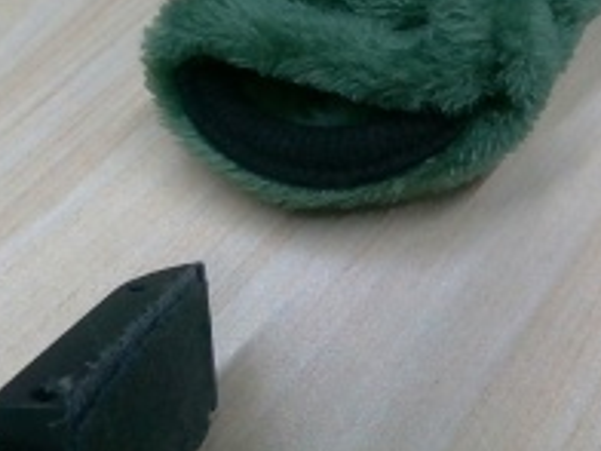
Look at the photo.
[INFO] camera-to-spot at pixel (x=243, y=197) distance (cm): 12
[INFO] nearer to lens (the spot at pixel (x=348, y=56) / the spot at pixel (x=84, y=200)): spot at pixel (x=348, y=56)
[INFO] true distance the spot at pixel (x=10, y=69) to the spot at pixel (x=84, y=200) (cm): 4
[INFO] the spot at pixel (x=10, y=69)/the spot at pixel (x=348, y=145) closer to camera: spot at pixel (x=348, y=145)
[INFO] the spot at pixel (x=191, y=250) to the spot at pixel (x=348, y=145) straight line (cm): 3
